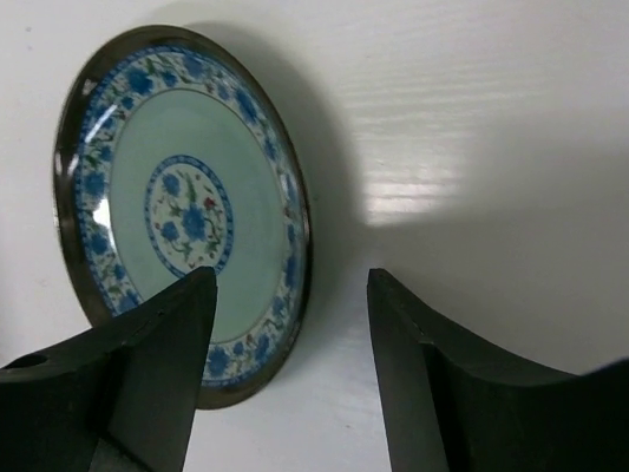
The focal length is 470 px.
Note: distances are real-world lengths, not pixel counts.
The segment joining the point at (x=263, y=215) and the point at (x=358, y=365) has a length of 6 centimeters.
Along the camera's viewing axis, the point at (x=301, y=31) is 15 centimeters out.
The distance from the camera to the point at (x=263, y=215) is 17 centimeters.
Depth-wise, of the point at (x=234, y=19) and the point at (x=426, y=387), the nearer is the point at (x=426, y=387).
Of the point at (x=102, y=313) and the point at (x=332, y=339), the one with the larger depth is the point at (x=102, y=313).
The photo places the point at (x=358, y=365) at a depth of 16 centimeters.
distance from the point at (x=234, y=19) to the point at (x=426, y=387) is roughly 14 centimeters
